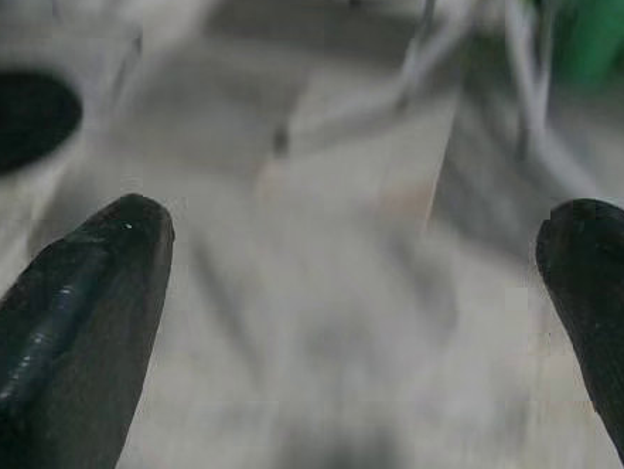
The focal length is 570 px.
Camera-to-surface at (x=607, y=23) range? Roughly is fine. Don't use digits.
Ninety-eight centimetres.

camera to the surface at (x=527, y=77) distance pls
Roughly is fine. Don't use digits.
Seventy-eight centimetres.

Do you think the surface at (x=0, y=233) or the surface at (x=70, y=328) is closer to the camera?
The surface at (x=70, y=328).

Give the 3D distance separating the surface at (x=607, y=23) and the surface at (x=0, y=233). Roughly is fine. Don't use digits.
One hundred seven centimetres.

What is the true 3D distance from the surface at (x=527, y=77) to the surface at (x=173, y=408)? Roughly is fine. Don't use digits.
Sixty-four centimetres.

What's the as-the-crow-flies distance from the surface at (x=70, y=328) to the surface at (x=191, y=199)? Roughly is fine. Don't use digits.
Eighty-eight centimetres.

